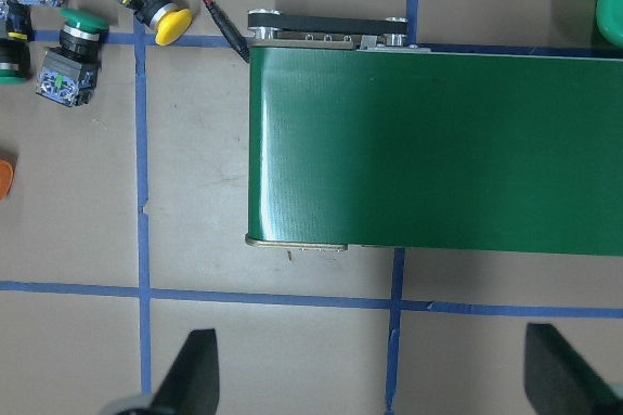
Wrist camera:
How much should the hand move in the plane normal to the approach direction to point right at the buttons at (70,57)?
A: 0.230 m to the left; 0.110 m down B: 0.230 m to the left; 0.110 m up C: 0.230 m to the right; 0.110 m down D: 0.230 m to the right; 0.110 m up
B: 0.230 m to the left; 0.110 m up

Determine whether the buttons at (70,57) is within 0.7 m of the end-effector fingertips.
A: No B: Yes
B: Yes

